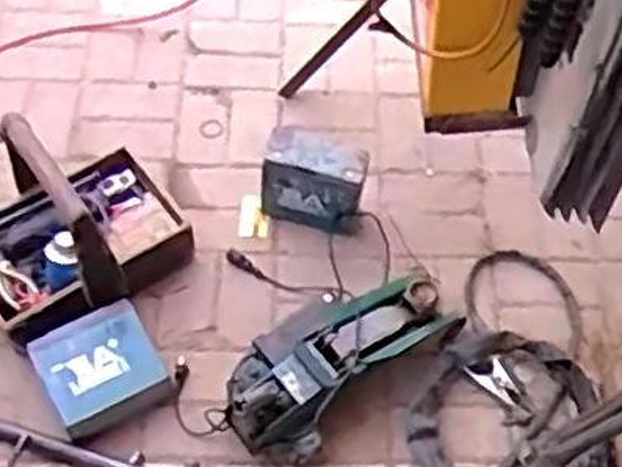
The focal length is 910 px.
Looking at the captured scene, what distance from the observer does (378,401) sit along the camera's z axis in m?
1.477

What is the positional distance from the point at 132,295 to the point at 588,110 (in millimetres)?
785

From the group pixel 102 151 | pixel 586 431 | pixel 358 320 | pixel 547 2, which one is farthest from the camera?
pixel 102 151

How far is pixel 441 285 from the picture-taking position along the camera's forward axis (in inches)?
63.43

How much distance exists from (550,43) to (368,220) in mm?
591

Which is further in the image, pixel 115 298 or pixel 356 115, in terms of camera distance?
pixel 356 115

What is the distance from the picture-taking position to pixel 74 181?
5.141 feet

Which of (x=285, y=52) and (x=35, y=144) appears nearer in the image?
(x=35, y=144)

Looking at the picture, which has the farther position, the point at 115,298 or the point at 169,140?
the point at 169,140

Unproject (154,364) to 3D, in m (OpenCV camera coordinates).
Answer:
(-0.245, 0.205, 1.428)

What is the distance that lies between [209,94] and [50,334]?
1.945 feet

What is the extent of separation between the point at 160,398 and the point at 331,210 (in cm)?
43.3

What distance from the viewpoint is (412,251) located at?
1.644 m

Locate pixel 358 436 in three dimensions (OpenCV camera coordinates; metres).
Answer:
(0.075, 0.325, 1.440)

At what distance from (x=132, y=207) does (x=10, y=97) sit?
361 mm

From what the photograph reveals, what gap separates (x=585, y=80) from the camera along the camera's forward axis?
1144 mm

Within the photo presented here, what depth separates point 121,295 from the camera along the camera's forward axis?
1476mm

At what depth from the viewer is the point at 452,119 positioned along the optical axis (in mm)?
1362

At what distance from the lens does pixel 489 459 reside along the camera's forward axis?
4.740 ft

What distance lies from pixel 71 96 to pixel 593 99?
0.999 meters

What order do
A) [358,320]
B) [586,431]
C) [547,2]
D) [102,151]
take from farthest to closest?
[102,151]
[358,320]
[586,431]
[547,2]

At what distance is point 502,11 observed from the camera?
3.806 feet

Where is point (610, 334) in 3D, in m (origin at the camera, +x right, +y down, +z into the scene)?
(0.509, 0.172, 1.519)
